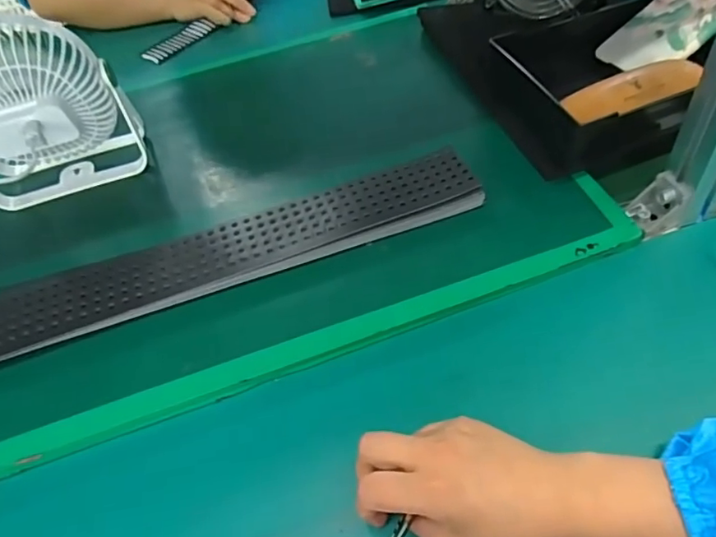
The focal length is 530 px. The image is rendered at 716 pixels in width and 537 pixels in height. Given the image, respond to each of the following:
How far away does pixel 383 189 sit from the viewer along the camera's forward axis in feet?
1.613

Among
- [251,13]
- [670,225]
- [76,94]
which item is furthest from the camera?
[251,13]

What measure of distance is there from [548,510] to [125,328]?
0.352 metres

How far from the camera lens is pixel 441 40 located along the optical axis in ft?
2.190

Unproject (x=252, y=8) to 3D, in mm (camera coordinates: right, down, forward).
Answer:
(-153, -385, 796)

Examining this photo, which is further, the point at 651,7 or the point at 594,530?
the point at 651,7

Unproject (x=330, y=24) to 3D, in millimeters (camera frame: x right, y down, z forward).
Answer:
(-38, -354, 771)

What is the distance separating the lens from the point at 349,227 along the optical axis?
47.1 cm

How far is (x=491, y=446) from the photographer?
1.035 feet

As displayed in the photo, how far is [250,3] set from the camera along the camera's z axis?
0.797 meters

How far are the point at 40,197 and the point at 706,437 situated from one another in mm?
636

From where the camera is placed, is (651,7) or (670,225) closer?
(670,225)

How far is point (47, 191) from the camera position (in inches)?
23.13

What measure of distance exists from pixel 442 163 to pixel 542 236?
0.386ft

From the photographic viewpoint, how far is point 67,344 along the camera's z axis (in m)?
0.444

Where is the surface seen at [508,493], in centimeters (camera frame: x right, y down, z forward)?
(8.6, 12.7, 29.2)

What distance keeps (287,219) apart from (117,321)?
16.5 cm

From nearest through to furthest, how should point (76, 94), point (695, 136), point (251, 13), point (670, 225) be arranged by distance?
point (695, 136), point (670, 225), point (76, 94), point (251, 13)

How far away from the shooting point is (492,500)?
11.39 inches

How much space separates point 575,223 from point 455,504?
0.271 m

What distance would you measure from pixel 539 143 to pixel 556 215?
7.4cm

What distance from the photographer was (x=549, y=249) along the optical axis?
44.6cm

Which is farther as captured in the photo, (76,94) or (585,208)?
(76,94)
